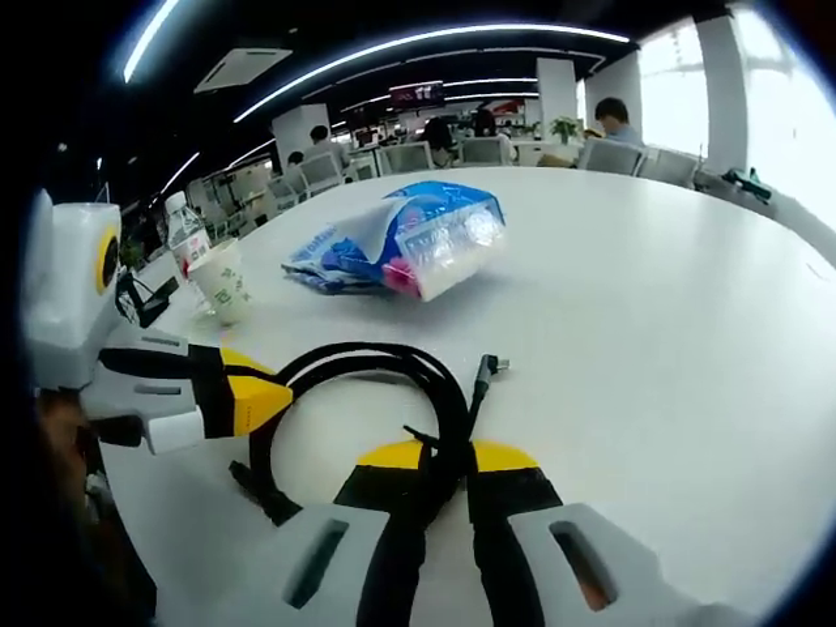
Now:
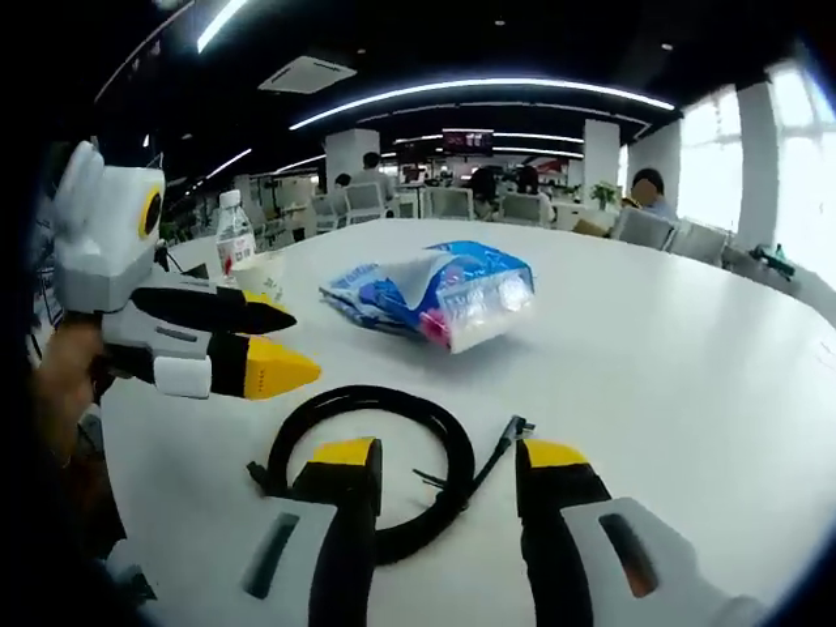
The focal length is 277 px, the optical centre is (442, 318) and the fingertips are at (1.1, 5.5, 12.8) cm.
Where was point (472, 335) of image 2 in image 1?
[441, 277]
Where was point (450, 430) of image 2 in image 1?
[433, 383]
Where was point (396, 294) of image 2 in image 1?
[356, 252]
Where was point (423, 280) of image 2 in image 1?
[382, 229]
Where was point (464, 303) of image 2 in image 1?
[429, 244]
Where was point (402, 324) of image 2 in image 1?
[369, 282]
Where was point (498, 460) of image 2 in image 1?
[479, 406]
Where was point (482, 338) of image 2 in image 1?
[454, 281]
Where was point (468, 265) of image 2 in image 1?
[427, 205]
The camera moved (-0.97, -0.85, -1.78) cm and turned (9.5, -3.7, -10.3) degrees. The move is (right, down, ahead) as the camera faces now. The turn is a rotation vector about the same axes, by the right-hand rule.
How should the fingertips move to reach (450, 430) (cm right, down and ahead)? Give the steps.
Match in image 1: (433, 383)
Lens distortion: small
Without the rotation = (433, 383) rotated by (-9.5, 3.7, 10.3) degrees = (434, 432)
Shift in x = 434 - 450 = -16 px
Pixels from centre = 434 - 442 = -8 px
Depth = (focal length * move right - pixels from centre * move ahead) / shift = (277 * (-0.97) - (-8) * (-1.78)) / (-16) = (-268.69 - 14.24) / (-16) = -282.93 / (-16) = 17.7 cm
Right of the camera ~ 0.5 cm
Down from the camera ~ 7.6 cm
From the fingertips = (right, down, depth) - fingertips = (0.5, 7.6, 17.7) - (1.1, 5.5, 12.8) = (-0.6, 2.1, 4.9) cm
Between the fingers? no
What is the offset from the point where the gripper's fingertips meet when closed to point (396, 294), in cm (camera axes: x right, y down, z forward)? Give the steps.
Match in image 1: (356, 252)
Lens distortion: too large to triangulate
Depth ~ 26.1 cm
Right of the camera = (x - centre x) * depth / focal length = (396 - 442) * 26.1 / 277 = -4.3 cm
Down from the camera = (y - centre y) * depth / focal length = (294 - 318) * 26.1 / 277 = -2.3 cm
From the fingertips = (right, down, depth) - fingertips = (-4.3, -2.3, 26.1) - (1.1, 5.5, 12.8) = (-5.4, -7.8, 13.3) cm
Between the fingers? no
